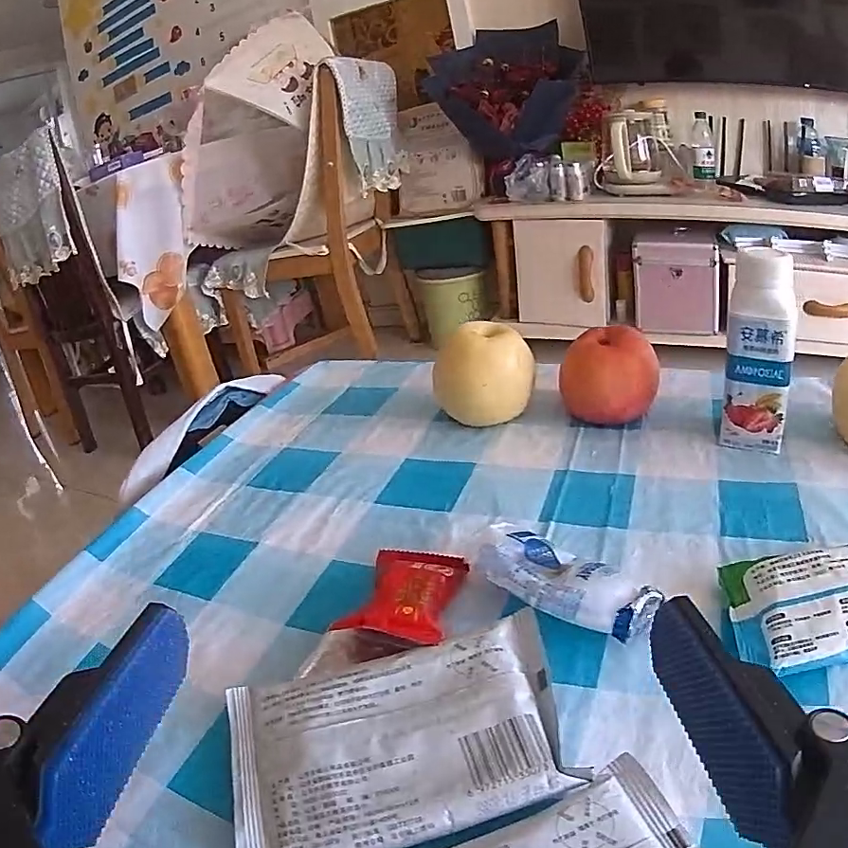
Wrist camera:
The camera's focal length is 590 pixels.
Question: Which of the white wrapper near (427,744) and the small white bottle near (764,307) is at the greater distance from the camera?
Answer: the small white bottle

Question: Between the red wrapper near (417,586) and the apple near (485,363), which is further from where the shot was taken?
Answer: the apple

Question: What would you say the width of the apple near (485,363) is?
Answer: ~8 cm

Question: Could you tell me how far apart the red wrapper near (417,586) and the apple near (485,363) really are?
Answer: ~20 cm

